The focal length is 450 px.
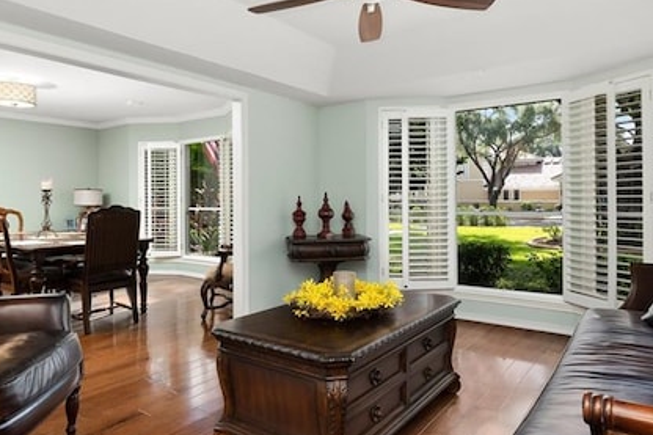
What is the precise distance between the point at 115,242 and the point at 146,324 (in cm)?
86

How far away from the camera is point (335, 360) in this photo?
1.84 m

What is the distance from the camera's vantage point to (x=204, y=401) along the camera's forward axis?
9.17 ft

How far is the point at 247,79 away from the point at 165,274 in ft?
14.9

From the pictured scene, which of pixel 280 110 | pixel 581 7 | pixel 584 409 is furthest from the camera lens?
pixel 280 110

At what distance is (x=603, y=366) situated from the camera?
1.74 metres

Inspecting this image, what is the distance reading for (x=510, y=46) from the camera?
331 centimetres

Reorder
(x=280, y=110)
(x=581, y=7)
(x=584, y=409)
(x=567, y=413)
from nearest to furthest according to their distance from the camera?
(x=584, y=409)
(x=567, y=413)
(x=581, y=7)
(x=280, y=110)

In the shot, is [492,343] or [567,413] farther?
[492,343]

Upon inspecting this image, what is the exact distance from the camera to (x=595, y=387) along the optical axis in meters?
1.55

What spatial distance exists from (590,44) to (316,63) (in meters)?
2.23

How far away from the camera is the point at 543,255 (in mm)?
4606

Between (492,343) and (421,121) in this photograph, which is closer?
(492,343)

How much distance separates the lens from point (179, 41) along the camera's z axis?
124 inches

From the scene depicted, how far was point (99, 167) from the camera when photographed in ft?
26.0

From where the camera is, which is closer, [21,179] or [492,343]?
[492,343]

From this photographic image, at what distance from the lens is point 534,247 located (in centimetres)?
462

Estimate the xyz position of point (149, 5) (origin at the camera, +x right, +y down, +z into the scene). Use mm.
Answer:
(-1114, -1350, 2883)

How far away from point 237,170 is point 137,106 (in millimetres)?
3145

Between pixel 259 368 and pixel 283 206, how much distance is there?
2.62 metres

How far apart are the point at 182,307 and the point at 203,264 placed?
1.88 metres

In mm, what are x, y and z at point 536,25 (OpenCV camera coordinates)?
(1513, -1380, 3110)

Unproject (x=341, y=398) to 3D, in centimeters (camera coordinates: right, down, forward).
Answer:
(7, 74, 188)
